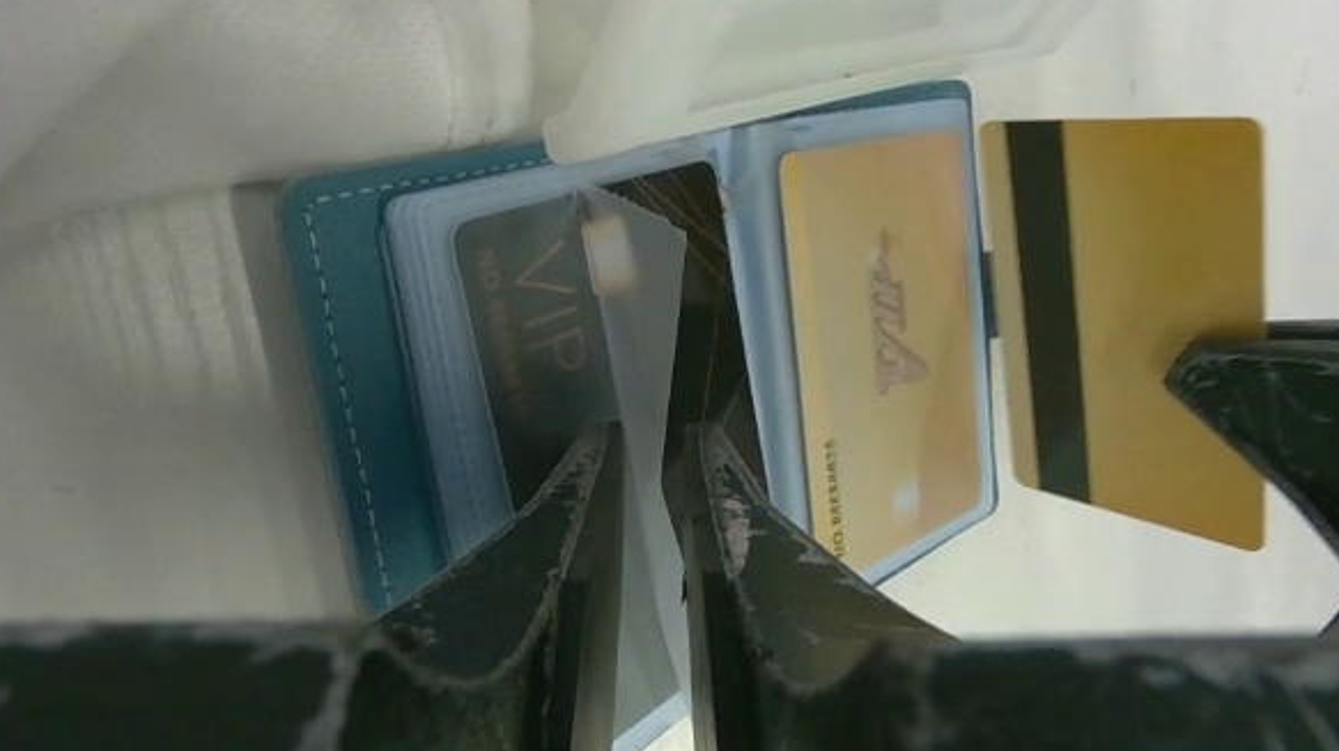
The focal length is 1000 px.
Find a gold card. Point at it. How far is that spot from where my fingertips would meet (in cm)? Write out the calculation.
Where the fingertips would meet: pixel (652, 444), depth ≈ 14.9 cm
Gold card: pixel (1126, 200), depth ≈ 18.2 cm
Forward = object depth - fingertip depth = 18.2 - 14.9 = 3.3 cm
Right of the fingertips ≈ 8.7 cm
Down from the fingertips ≈ -4.1 cm
Straight-line distance = √(forward² + right² + down²) = √(3.3² + 8.7² + (-4.1)²) = 10.2 cm
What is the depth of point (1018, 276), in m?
0.205
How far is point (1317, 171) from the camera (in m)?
0.393
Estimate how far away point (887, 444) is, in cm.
20.3
